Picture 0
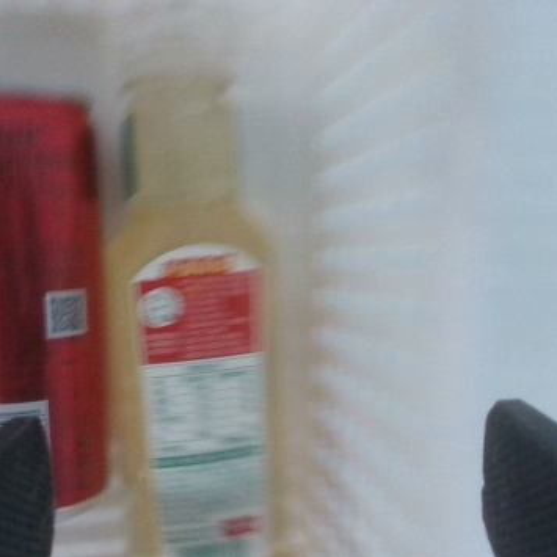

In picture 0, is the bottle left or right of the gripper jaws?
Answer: left
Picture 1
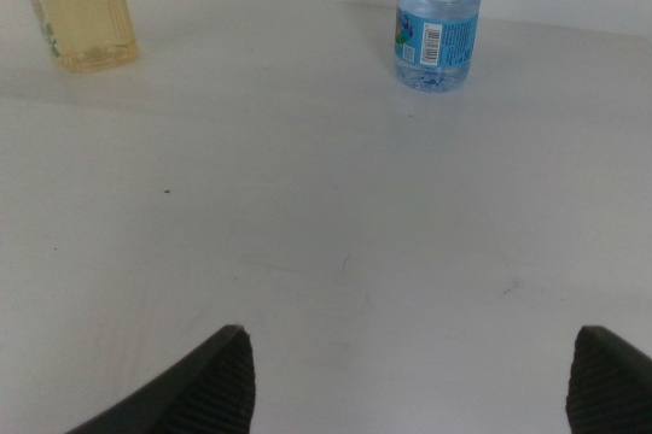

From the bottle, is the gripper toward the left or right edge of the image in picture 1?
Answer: left
